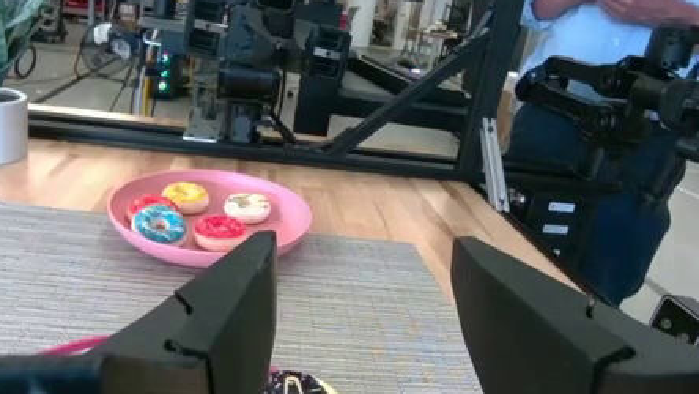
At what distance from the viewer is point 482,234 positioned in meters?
0.651

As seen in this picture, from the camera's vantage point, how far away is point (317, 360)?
38.9cm

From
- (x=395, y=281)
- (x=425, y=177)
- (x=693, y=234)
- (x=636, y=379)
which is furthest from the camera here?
(x=693, y=234)

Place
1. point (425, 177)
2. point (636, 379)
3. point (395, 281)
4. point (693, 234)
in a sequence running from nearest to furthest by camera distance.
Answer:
point (636, 379) < point (395, 281) < point (425, 177) < point (693, 234)

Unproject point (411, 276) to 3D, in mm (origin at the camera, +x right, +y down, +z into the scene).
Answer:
(62, 80, 526)

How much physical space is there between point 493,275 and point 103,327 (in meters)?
0.363

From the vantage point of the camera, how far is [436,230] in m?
0.633

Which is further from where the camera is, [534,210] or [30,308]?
[534,210]

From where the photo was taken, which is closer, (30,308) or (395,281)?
(30,308)

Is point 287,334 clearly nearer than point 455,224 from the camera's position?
Yes

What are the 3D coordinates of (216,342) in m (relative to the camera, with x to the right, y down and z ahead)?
(-0.018, 0.019, 0.068)

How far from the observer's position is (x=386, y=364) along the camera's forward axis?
15.70 inches

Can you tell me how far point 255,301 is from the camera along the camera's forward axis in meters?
0.087

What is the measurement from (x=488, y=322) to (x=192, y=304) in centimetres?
4.8

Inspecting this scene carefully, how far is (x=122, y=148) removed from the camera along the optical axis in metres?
0.699

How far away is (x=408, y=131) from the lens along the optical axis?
0.871 meters

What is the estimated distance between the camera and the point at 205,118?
2.394 ft

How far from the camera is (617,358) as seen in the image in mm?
60

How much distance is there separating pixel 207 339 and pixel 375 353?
14.14 inches

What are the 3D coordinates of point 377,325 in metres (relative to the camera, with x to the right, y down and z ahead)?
(0.023, 0.109, 0.444)

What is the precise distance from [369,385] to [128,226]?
0.274 m

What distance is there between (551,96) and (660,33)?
0.562 feet

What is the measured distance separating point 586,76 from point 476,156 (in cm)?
20.6
